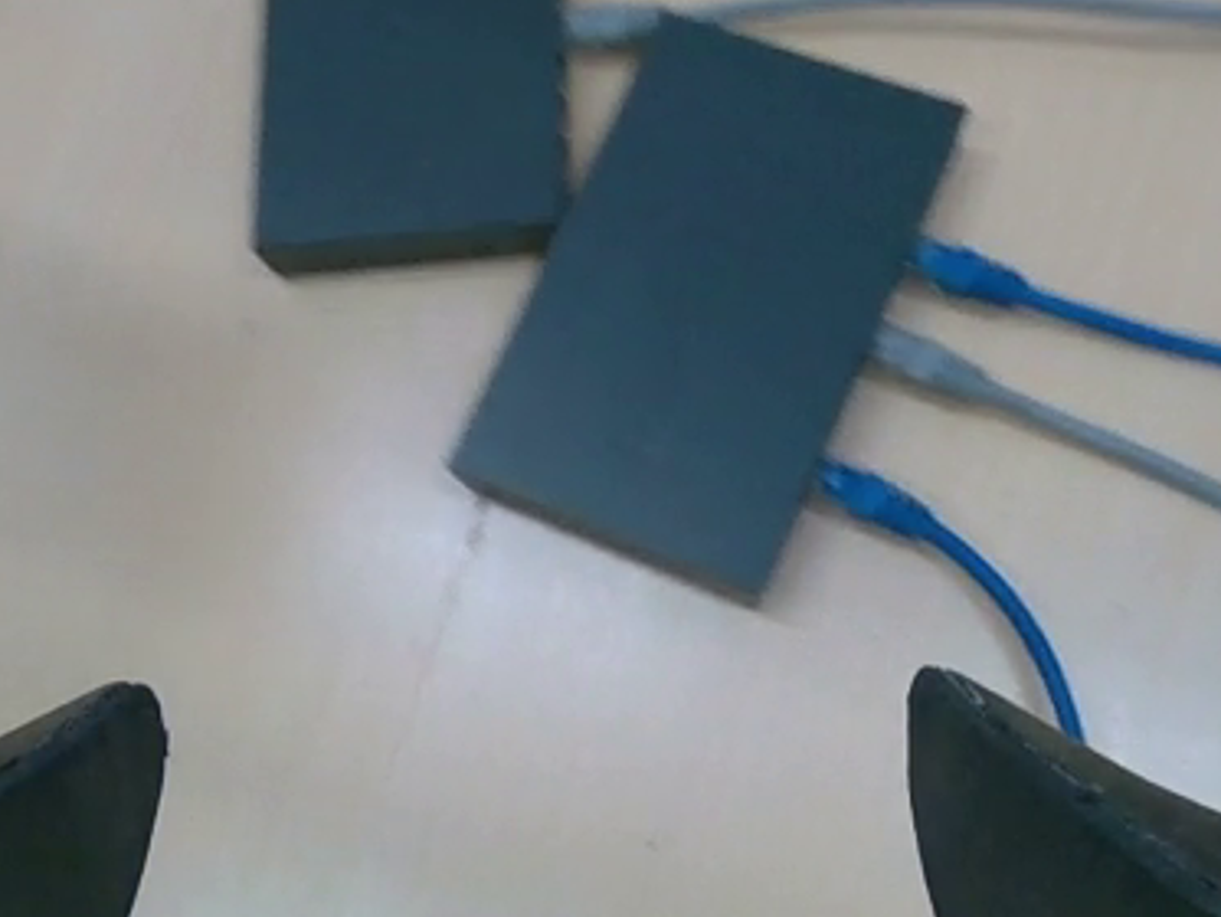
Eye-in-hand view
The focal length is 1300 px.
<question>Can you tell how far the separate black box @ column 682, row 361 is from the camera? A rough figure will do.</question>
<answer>38 cm</answer>
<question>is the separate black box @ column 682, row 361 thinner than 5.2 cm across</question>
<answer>no</answer>
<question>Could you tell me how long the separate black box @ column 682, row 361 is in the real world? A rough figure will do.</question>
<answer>16 cm</answer>
